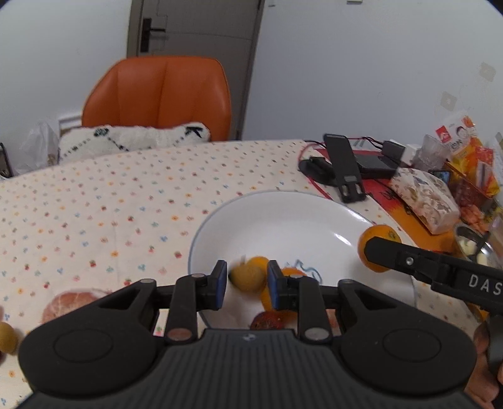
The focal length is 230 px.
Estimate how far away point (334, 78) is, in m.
0.90
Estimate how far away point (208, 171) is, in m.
0.34
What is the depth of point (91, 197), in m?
0.26
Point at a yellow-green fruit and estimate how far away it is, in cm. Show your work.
Position in the image: (248, 277)
Edge pixels: (243, 291), (251, 264)
Size in the image = √((251 − 243)² + (291 − 264)²) = 28 px
Physical size ≈ 2.2 cm
Distance = focal length × physical size ÷ size in the image = 230 × 2.2 ÷ 28 = 18.1 cm
